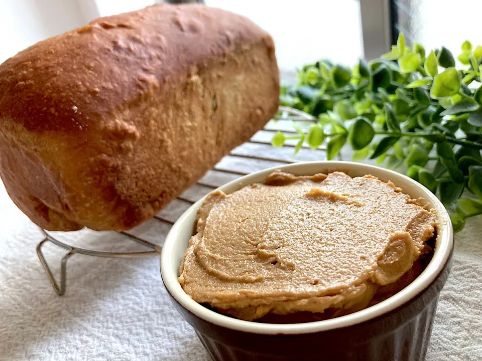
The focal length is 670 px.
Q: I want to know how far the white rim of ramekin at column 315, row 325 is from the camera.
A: It's about 20.7 centimetres away.
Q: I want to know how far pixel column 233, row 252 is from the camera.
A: It's about 23.7 centimetres away.
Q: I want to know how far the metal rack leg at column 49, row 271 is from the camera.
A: It's about 30.3 centimetres away.
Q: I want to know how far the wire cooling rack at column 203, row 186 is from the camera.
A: It's about 37.2 centimetres away.
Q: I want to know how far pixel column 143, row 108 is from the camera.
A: It's about 27.9 centimetres away.
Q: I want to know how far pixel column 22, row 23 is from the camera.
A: It's about 50.8 centimetres away.
